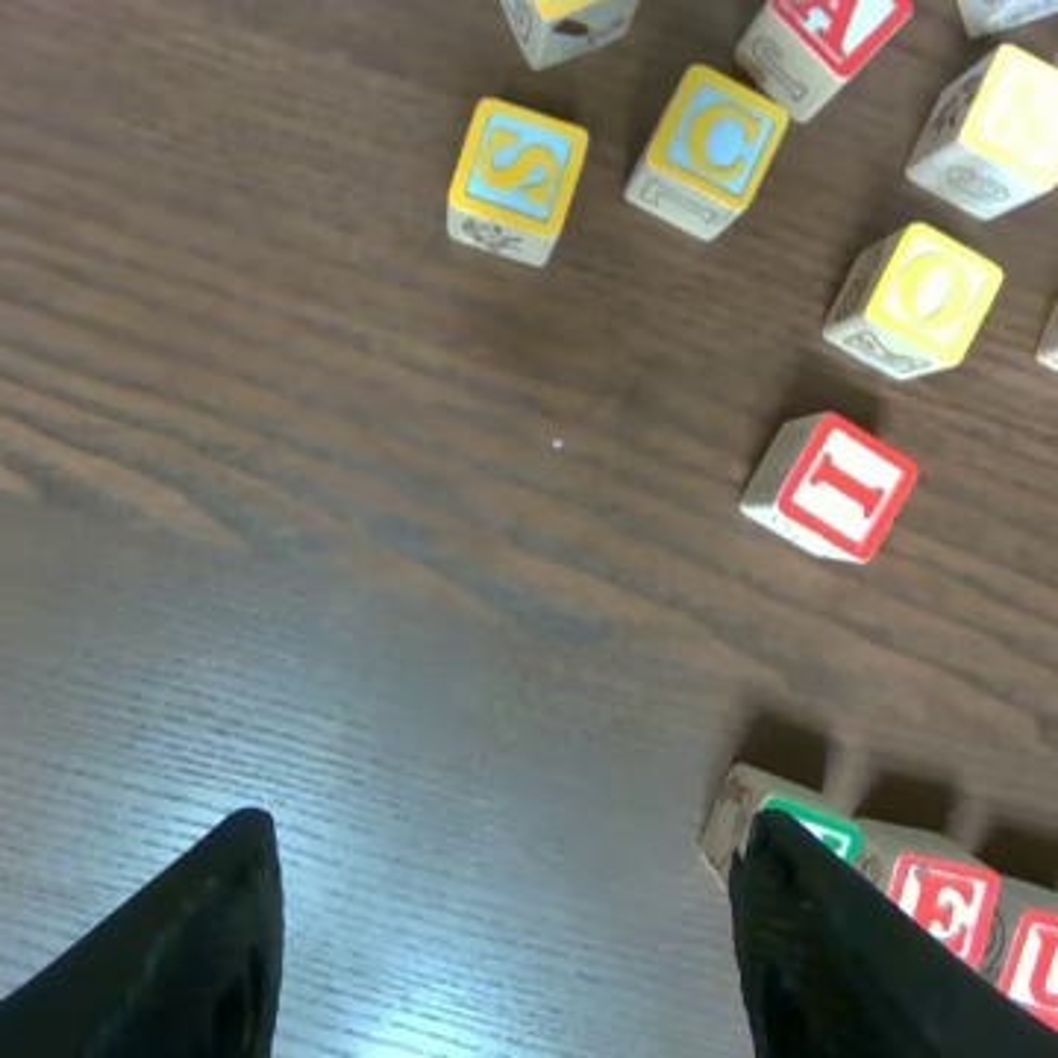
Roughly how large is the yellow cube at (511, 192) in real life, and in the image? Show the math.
Physical size: about 3.5 cm
Edge pixels: (493, 250), (537, 116)
Apparent size = sqrt((537 - 493)^2 + (250 - 116)^2) = 141 px
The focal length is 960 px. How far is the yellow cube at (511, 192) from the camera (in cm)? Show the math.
Depth = focal length * physical size / apparent size = 960 * 3.5 / 141 = 23.8 cm
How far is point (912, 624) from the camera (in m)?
0.284
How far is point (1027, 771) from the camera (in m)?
0.288
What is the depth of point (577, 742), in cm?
27.9
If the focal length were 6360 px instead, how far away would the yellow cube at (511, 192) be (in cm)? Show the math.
Depth = focal length * physical size / apparent size = 6360 * 3.5 / 141 = 157.9 cm
